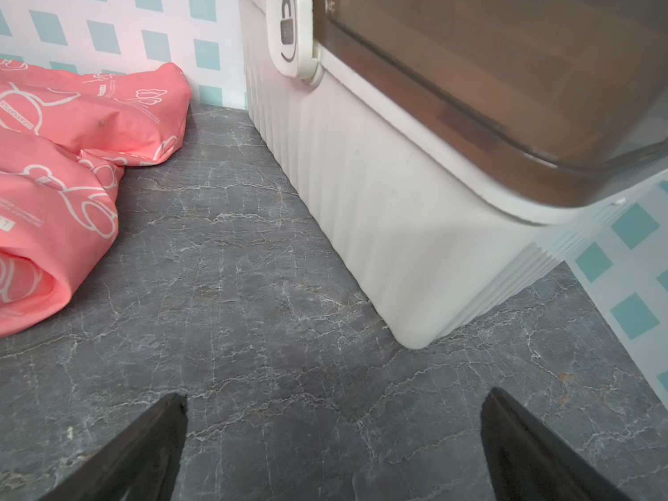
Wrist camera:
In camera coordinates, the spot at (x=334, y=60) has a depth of 0.167 m.
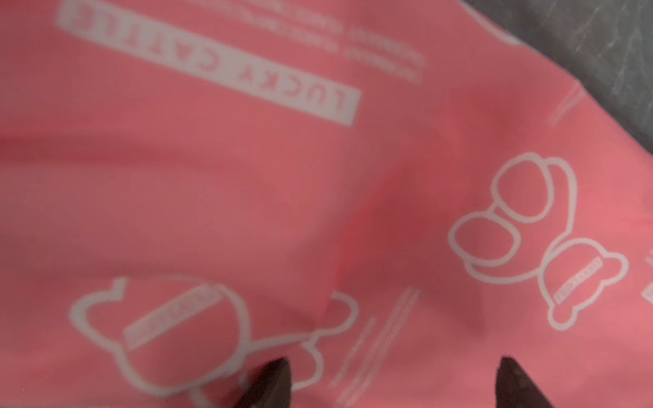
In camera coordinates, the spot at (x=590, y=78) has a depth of 0.109 m.
